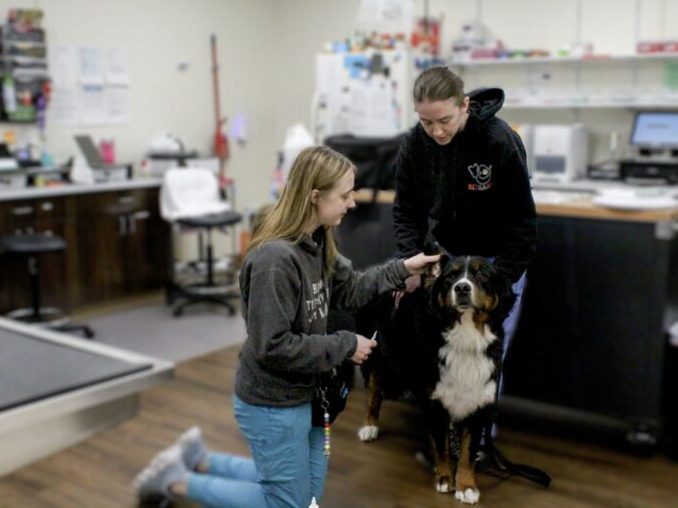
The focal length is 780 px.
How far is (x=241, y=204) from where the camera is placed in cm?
796

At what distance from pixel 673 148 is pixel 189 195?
12.0ft

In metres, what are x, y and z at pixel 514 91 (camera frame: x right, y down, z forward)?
(1.48, -1.37, 6.55)

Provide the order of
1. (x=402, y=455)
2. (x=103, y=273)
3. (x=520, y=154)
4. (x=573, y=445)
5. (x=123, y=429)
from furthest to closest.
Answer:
(x=103, y=273) > (x=123, y=429) > (x=573, y=445) > (x=402, y=455) > (x=520, y=154)

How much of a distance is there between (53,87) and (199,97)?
158 cm

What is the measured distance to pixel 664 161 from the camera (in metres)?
5.48

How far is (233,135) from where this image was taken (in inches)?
304

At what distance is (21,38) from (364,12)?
8.74ft

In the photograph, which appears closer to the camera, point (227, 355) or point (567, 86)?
point (227, 355)

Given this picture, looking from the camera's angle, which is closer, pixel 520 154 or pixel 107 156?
pixel 520 154

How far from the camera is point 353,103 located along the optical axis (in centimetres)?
650

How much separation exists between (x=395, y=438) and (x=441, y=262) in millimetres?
287

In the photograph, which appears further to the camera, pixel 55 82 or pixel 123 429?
pixel 55 82

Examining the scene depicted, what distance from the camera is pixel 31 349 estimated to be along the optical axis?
297cm

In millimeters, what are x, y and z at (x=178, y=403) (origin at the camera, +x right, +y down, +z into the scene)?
(-859, 798, 4182)

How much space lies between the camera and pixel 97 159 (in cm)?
596

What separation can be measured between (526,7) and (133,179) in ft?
11.7

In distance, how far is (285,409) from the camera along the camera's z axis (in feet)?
3.35

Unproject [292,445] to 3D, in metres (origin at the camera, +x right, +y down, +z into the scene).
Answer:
(-0.06, 0.25, 1.03)

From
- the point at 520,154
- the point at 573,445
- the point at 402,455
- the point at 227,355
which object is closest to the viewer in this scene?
the point at 520,154

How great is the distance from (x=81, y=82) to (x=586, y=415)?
4.72m

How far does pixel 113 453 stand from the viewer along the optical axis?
3.59 meters

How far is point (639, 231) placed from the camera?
9.79 ft
